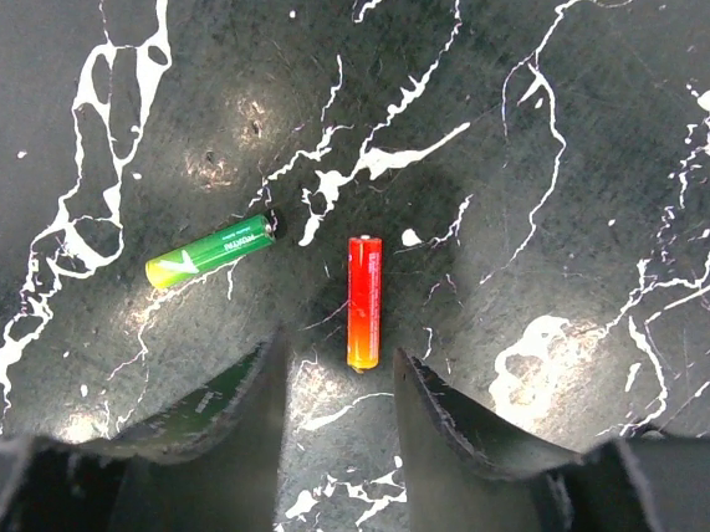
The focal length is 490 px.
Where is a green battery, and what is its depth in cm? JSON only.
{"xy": [249, 236], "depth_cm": 15.3}
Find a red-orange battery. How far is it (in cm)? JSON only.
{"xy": [364, 252], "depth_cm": 15.3}
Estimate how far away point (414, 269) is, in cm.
16.2
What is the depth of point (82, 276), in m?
0.170
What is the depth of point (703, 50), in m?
0.140
